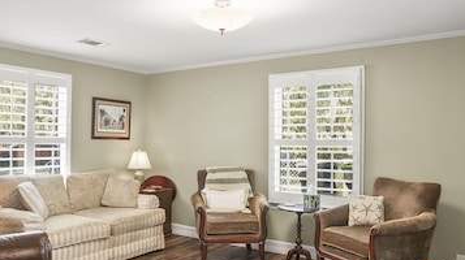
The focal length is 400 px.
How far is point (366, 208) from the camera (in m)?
3.855
